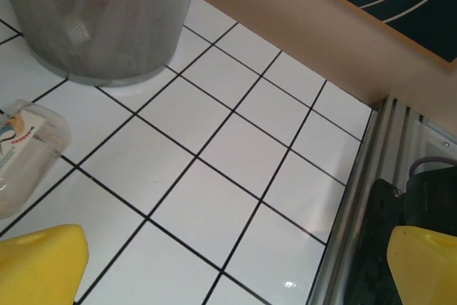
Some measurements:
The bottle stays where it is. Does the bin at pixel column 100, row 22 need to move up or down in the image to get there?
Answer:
Down
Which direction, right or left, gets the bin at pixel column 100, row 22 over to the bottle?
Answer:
Left
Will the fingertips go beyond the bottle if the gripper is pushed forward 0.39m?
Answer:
Yep
